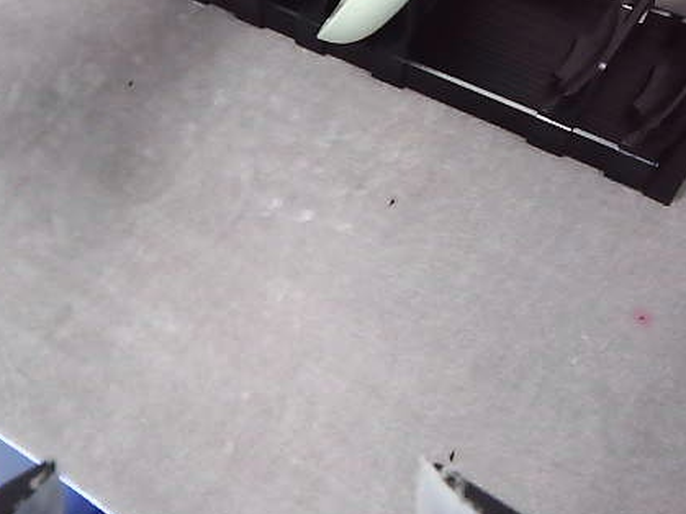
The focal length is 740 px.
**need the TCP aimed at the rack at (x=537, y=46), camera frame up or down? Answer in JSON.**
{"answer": "up"}

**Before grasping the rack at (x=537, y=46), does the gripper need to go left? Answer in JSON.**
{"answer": false}

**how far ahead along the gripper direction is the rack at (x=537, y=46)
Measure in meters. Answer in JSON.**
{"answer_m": 0.401}

